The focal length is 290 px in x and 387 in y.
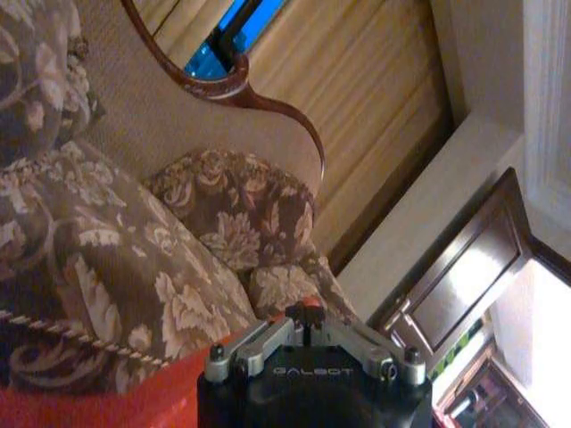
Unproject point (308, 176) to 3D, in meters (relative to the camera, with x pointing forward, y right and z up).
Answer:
(1.775, 0.112, 0.185)

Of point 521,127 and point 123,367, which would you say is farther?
point 521,127

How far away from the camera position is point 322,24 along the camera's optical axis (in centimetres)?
208.2

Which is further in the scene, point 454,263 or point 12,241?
point 454,263

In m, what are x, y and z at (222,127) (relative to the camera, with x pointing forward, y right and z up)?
(1.428, -0.331, 0.330)

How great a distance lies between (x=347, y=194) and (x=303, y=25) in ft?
4.238

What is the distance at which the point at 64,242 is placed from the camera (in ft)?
1.794

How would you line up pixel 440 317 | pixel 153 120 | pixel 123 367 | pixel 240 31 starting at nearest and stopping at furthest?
pixel 123 367 < pixel 153 120 < pixel 240 31 < pixel 440 317

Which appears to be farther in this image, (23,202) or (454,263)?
(454,263)

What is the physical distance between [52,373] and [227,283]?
0.696 m

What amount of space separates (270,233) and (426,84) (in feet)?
7.039

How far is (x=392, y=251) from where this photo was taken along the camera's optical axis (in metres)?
2.459

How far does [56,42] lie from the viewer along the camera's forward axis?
65.2 centimetres

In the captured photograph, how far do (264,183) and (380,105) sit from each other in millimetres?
1655

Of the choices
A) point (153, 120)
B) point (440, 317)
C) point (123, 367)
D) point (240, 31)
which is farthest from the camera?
point (440, 317)

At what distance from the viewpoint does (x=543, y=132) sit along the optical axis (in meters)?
2.290

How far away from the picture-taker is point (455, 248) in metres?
2.189

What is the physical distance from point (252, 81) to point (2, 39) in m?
1.603

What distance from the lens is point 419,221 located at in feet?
7.912

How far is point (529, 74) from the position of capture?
6.512 feet

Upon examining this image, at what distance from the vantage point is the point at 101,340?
54.3 centimetres

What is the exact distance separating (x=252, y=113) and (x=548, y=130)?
93.04 inches

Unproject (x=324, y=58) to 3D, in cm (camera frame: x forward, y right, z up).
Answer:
(219.6, 26.1, 90.4)
